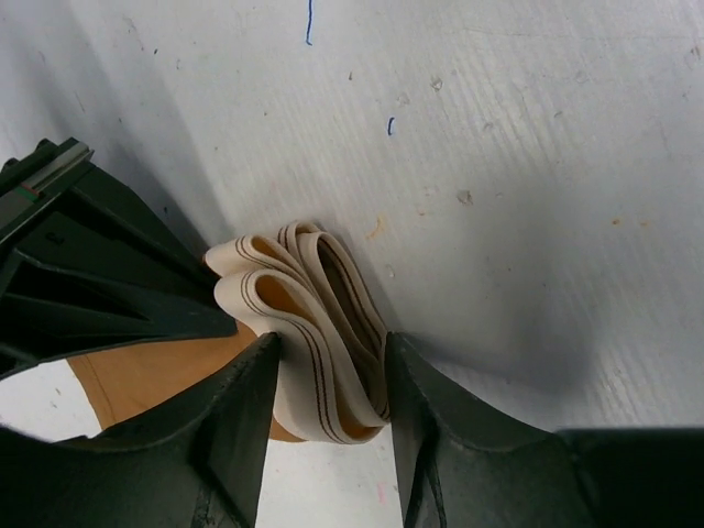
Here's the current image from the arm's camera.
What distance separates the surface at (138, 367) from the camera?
It's 22.9 centimeters away.
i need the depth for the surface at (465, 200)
It's about 12.3 centimeters away.
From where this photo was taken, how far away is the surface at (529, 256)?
Looks like 11.9 centimeters.
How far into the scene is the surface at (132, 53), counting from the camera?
I'd say 17.7 centimeters.
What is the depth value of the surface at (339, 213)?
Around 14.8 centimeters.
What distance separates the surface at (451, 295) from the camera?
It's roughly 13.5 centimeters from the lens.
